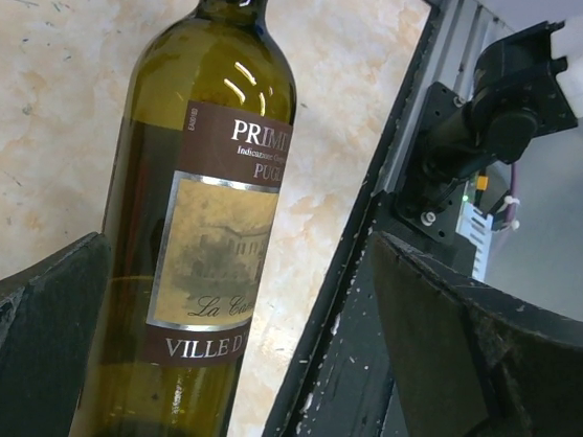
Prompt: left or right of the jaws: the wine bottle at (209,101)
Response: It's left for the wine bottle at (209,101).

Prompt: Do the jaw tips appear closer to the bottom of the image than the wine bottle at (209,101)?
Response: Yes.

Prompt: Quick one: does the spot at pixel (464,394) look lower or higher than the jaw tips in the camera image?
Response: In the camera image, the spot at pixel (464,394) appears lower than the jaw tips.

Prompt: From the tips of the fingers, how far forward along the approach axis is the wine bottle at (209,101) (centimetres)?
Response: Something like 5.2 centimetres.

